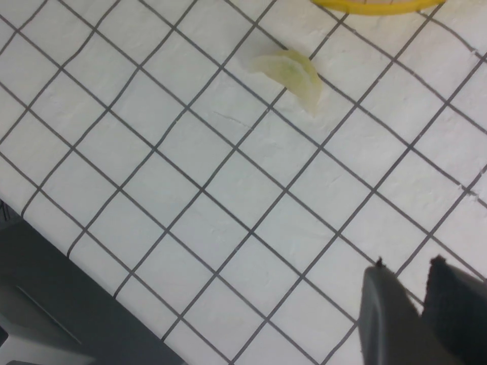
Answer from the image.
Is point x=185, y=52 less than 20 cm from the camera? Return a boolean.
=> False
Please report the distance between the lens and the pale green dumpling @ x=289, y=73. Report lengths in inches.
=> It's about 12.9 in away.
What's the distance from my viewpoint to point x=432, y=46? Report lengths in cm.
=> Close to 34.0 cm.
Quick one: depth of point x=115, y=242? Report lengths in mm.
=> It's 347 mm away.
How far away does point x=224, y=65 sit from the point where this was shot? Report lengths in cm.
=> 35.3 cm, roughly.
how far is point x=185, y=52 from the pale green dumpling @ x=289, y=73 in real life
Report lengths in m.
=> Around 0.087 m.
